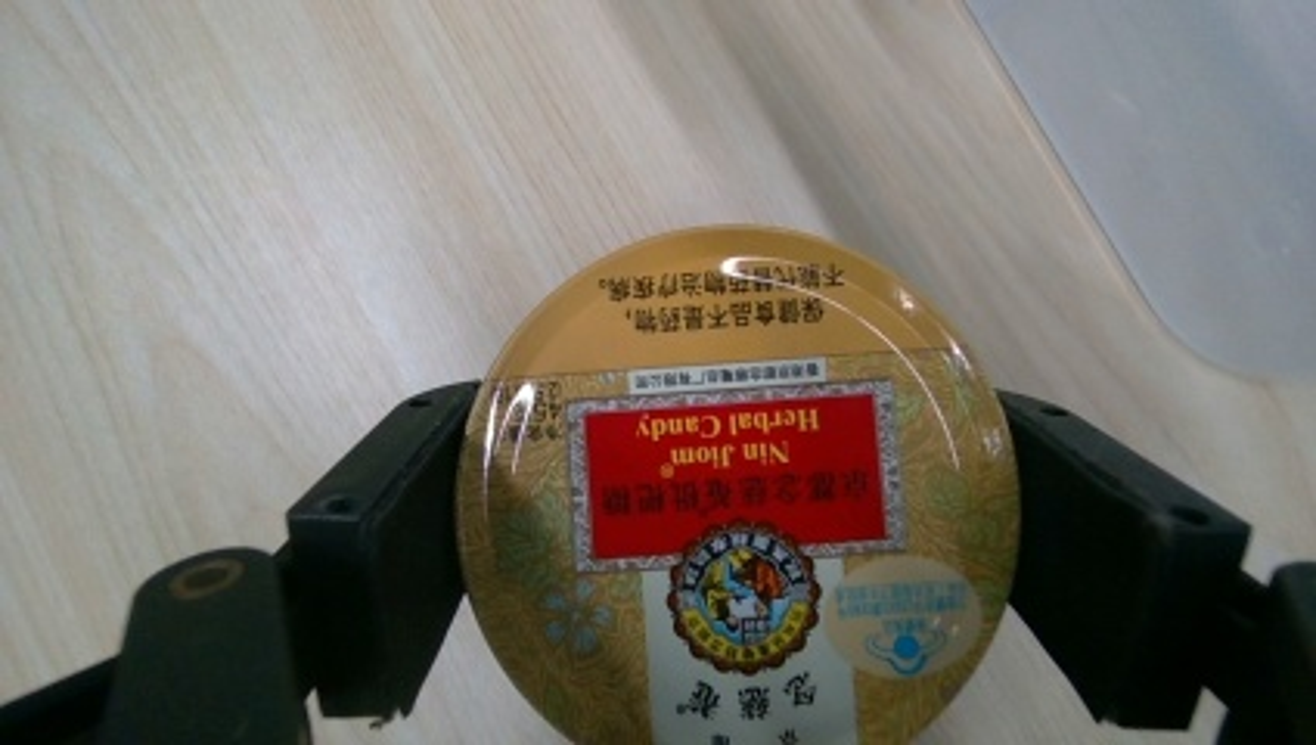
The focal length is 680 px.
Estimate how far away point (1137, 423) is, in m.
0.13
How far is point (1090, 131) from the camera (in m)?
0.13
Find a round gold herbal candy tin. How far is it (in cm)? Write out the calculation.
Pixel: (737, 488)
Opposite edges: (460, 484), (1016, 484)
Apparent span = 1016 - 460 = 556 px
Real span ≈ 6.2 cm
Distance from the camera = focal length · real span / apparent span = 680 · 6.2 / 556 = 7.6 cm
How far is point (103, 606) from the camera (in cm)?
12.7
